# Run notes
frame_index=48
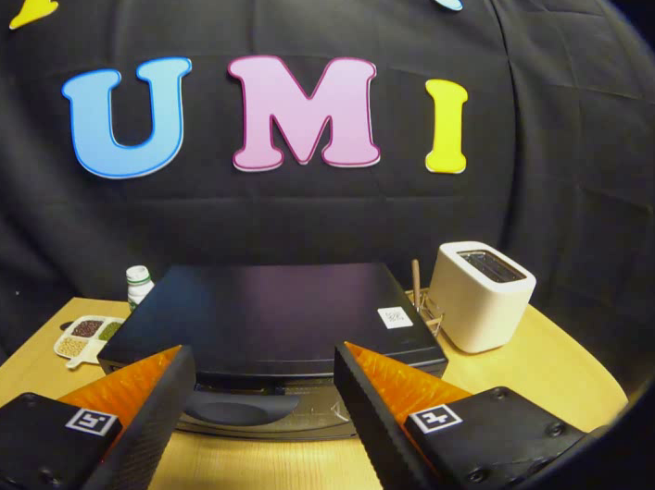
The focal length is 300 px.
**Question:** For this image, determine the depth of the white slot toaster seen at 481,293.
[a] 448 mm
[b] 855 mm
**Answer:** a

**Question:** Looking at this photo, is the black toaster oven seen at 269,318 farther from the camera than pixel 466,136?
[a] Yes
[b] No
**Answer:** b

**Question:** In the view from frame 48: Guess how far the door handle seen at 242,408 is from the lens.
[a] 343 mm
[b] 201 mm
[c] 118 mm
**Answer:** b

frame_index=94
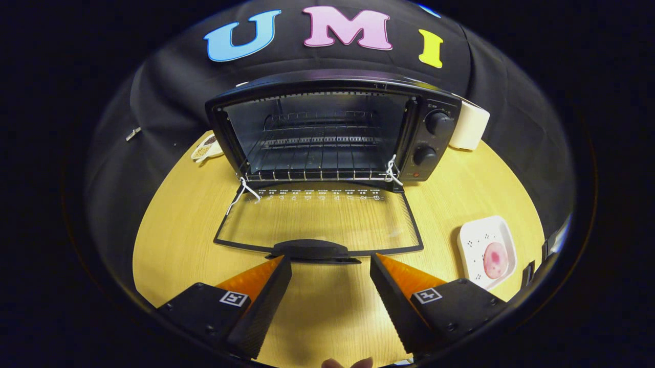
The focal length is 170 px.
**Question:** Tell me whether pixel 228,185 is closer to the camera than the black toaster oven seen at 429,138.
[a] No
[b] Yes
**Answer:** a

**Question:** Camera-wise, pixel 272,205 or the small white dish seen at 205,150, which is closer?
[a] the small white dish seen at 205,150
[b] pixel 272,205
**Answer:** b

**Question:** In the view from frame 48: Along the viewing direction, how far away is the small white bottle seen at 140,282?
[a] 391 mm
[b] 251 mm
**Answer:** a

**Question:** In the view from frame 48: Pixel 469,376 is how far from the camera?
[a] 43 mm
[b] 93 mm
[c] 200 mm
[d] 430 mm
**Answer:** d

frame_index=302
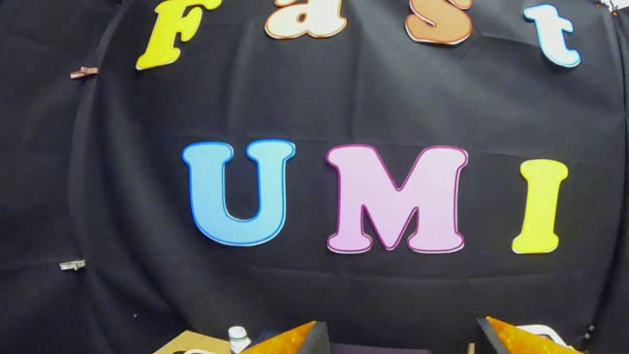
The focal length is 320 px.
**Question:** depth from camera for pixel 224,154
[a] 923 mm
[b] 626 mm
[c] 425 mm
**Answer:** a

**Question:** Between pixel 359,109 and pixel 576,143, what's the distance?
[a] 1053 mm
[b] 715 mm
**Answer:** b

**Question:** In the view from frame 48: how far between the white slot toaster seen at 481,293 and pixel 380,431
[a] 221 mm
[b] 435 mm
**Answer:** b

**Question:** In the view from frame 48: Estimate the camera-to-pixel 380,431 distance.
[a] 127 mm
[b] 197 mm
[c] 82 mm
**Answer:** c

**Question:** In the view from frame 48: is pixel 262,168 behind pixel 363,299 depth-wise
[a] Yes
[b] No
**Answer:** a

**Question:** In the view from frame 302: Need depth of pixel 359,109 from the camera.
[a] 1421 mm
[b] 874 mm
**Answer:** b

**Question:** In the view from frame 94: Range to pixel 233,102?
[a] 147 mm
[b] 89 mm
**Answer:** a

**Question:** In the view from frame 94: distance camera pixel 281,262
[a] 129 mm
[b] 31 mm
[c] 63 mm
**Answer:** a

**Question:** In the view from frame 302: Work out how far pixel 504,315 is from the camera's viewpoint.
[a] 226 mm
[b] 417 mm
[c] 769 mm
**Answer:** c

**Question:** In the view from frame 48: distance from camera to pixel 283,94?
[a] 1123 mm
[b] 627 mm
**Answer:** b

